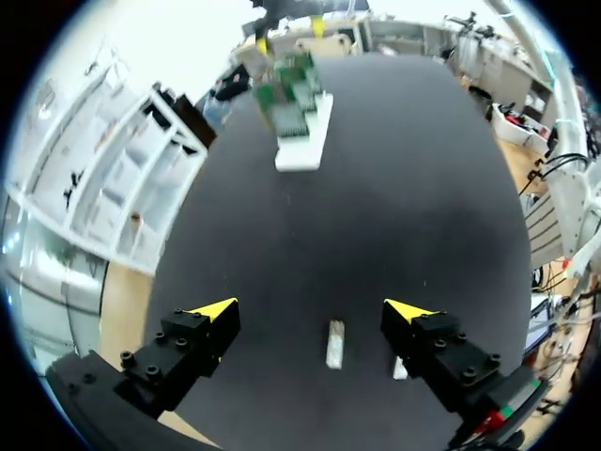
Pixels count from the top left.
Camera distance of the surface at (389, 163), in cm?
28.4 centimetres.
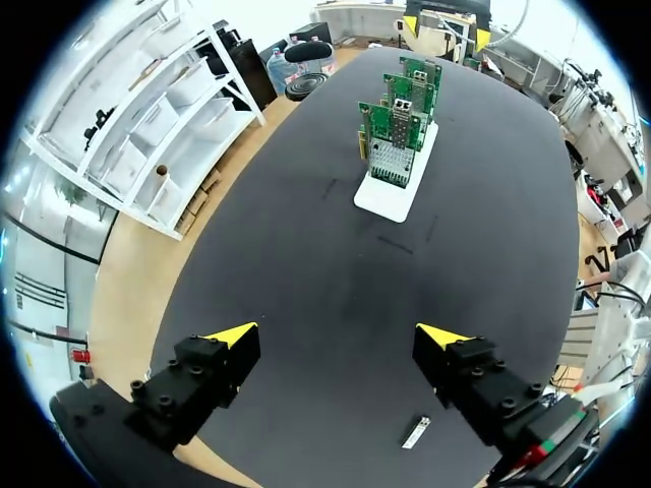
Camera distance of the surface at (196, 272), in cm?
31.7 centimetres.
